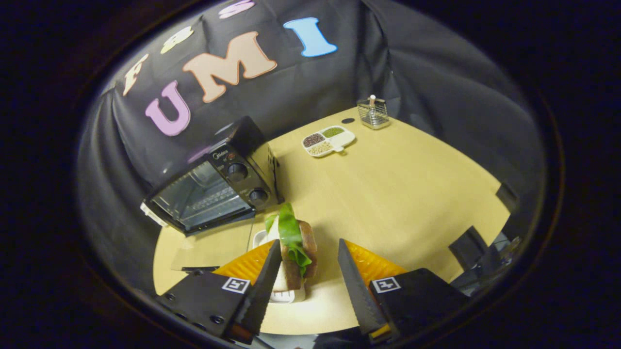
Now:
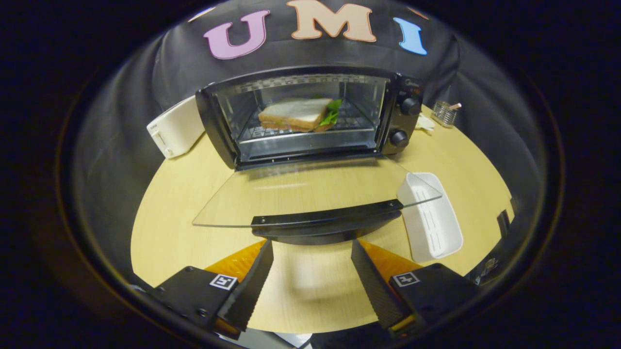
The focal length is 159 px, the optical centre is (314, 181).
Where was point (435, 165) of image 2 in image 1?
[329, 201]
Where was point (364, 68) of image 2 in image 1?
[189, 165]
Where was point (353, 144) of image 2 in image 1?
[239, 207]
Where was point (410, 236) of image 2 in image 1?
hidden
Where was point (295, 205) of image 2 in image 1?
[211, 256]
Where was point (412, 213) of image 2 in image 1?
hidden
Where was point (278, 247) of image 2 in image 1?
hidden
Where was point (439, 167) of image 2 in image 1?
[334, 202]
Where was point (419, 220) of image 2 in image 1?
hidden
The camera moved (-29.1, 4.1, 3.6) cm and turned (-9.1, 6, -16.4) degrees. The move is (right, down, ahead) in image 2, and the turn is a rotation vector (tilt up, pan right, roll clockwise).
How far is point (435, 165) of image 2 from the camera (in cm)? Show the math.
Same point in image 1: (329, 201)
Lens distortion: too large to triangulate
Estimated depth: about 28.9 cm
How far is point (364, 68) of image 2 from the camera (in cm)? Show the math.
Same point in image 1: (189, 165)
Lens distortion: too large to triangulate
Estimated depth: about 15.1 cm
